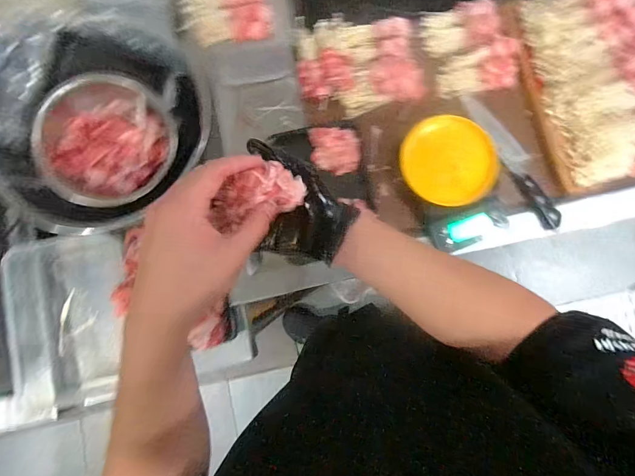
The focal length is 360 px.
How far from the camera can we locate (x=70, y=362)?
0.661 metres

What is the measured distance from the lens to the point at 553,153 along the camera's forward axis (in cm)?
55.6

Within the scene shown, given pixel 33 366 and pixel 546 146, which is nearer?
pixel 546 146

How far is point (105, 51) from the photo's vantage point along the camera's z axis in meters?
0.588

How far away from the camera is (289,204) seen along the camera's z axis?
33.2 centimetres

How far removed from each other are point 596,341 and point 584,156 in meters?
0.392

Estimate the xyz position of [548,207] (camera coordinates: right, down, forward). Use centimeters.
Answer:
(37.6, -5.0, 54.3)

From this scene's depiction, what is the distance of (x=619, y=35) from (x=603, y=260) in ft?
3.563

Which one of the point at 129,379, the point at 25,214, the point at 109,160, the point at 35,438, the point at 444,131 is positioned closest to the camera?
the point at 129,379

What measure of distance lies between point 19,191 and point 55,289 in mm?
173

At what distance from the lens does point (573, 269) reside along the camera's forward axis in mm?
1304

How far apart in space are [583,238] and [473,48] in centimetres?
109.9

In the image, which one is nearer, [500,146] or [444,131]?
[444,131]

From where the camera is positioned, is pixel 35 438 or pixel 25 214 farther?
pixel 35 438

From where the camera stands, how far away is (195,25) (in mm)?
602

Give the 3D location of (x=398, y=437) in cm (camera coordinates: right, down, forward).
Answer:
(8.4, 20.1, 36.5)

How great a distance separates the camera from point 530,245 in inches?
52.77

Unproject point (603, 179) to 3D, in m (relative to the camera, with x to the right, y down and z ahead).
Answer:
(0.471, -0.096, 0.538)

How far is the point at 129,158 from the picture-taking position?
592 mm

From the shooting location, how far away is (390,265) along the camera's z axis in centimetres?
40.8

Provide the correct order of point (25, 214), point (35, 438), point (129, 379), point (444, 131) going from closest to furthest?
point (129, 379)
point (444, 131)
point (25, 214)
point (35, 438)

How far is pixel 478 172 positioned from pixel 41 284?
0.738 metres

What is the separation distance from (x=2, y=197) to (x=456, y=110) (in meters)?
0.775
